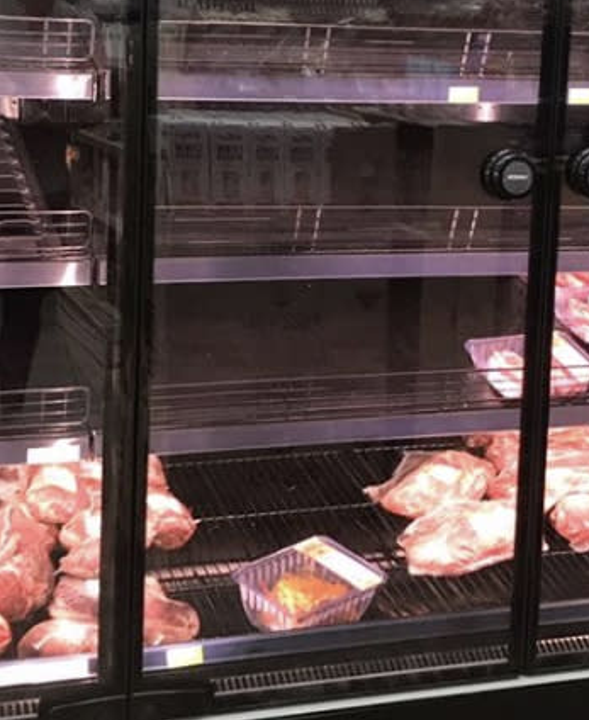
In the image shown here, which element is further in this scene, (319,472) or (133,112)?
(319,472)

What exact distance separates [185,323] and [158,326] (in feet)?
0.18

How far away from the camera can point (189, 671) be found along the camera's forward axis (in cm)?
256

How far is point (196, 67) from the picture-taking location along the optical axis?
8.21ft

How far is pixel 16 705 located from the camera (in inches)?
96.9

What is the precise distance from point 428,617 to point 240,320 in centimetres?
66

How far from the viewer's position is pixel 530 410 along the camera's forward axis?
8.77ft

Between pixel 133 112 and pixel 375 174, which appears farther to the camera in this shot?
pixel 375 174

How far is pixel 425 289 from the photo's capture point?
301cm

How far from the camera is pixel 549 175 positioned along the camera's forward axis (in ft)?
8.60

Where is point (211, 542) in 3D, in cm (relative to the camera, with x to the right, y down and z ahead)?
(-16, 35, 291)

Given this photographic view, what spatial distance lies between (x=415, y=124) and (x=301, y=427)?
63 centimetres

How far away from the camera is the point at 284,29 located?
2.60 m

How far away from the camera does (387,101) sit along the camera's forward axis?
101 inches

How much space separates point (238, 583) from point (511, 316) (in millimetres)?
763

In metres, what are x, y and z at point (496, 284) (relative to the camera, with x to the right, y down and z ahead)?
(0.40, -0.15, 3.01)

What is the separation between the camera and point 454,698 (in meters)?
2.68

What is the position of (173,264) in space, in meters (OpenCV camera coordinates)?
(-0.20, -0.16, 2.49)

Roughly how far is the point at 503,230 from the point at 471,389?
30 centimetres

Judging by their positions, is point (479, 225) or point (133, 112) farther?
point (479, 225)

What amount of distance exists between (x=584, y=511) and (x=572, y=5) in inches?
39.9
